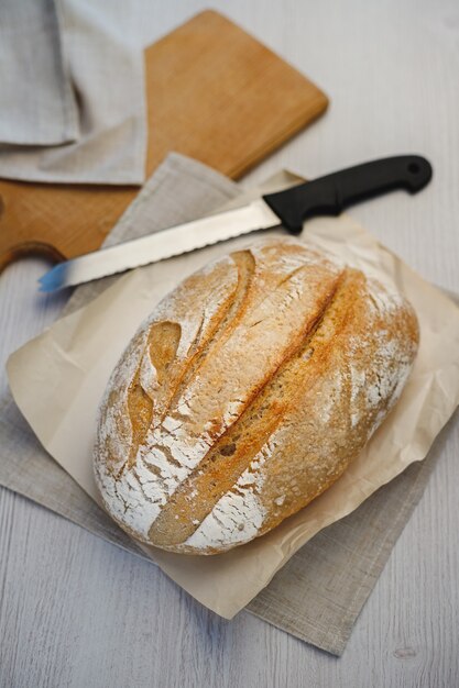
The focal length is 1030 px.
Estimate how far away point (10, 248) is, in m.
0.819
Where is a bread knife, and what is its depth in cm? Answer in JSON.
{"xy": [250, 218], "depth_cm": 80.5}
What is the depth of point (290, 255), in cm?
73.1
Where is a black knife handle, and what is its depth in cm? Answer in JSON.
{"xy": [349, 188], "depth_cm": 81.6}
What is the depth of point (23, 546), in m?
0.745
